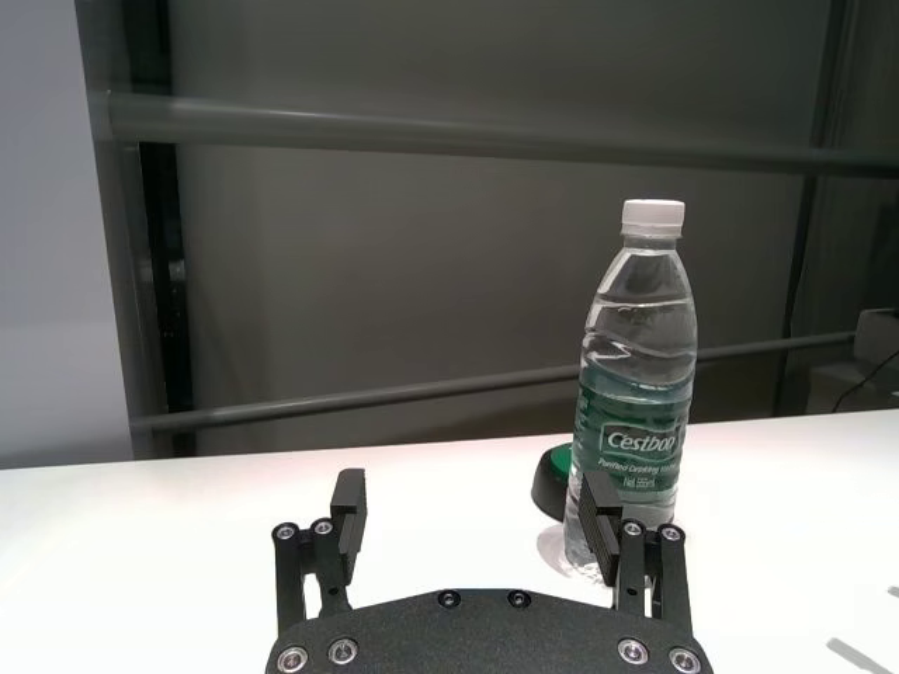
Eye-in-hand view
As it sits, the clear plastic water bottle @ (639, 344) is 22.0 centimetres tall.
